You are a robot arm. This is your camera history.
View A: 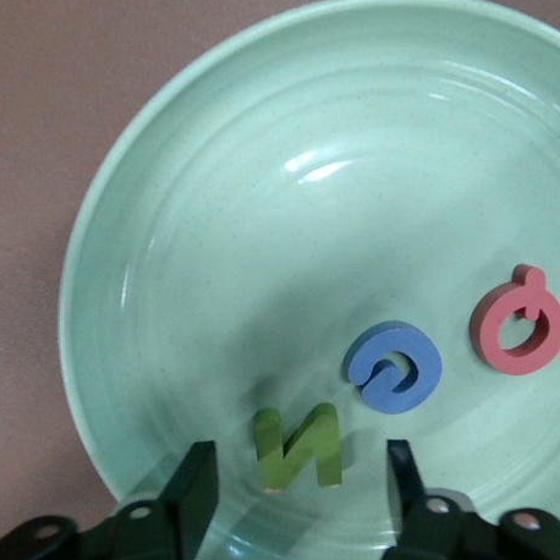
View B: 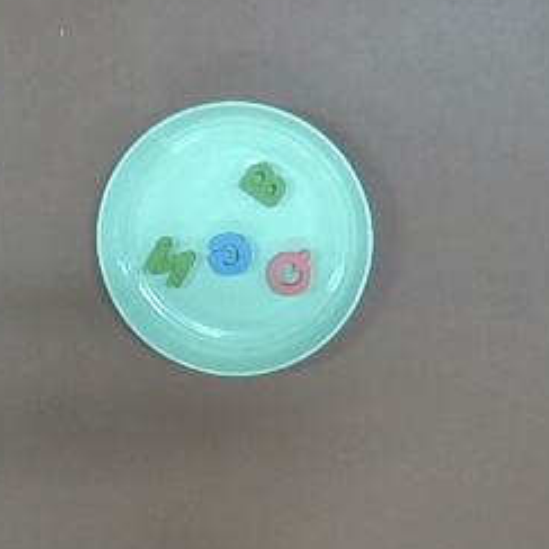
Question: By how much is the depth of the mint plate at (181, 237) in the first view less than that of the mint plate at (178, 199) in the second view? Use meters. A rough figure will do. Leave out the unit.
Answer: 0.49

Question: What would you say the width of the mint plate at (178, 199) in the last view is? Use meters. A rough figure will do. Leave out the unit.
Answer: 0.20

